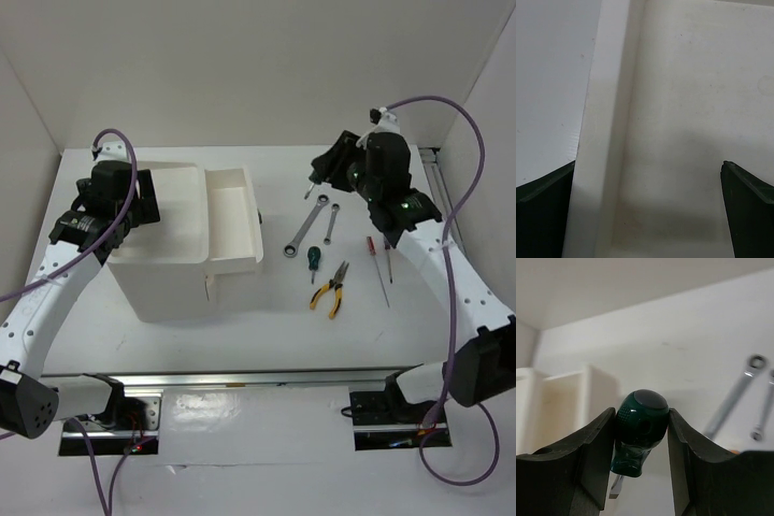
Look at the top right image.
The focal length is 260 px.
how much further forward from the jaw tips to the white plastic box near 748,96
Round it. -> 0.03 m in the pointing direction.
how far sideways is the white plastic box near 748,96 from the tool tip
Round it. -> Close to 0.06 m to the right.
